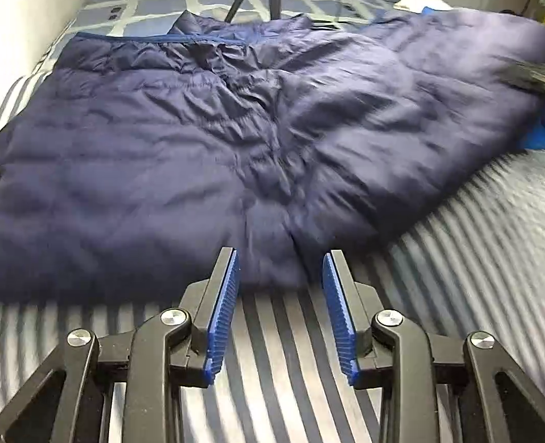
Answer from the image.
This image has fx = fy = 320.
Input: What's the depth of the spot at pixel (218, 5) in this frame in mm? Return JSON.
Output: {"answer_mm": 560}
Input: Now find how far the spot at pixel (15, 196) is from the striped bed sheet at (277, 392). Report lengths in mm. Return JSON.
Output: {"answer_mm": 261}
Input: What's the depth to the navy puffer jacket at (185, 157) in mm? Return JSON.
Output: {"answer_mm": 278}
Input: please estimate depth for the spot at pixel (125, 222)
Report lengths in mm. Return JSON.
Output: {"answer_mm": 229}
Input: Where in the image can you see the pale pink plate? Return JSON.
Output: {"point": null}
